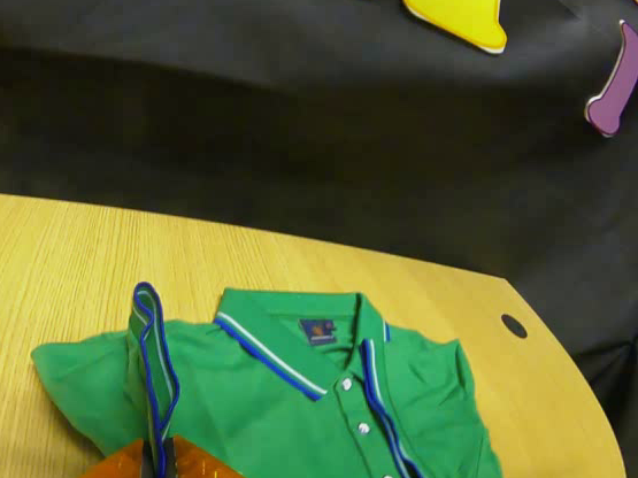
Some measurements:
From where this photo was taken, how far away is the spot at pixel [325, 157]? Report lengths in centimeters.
41.7 cm
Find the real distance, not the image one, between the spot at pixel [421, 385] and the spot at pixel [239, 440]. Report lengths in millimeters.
190 mm
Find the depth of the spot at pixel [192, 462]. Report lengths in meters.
0.100 m
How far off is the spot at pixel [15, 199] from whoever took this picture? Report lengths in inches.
11.5 in
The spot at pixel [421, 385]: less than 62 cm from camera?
Yes
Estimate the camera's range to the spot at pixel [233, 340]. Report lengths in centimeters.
25.3 cm
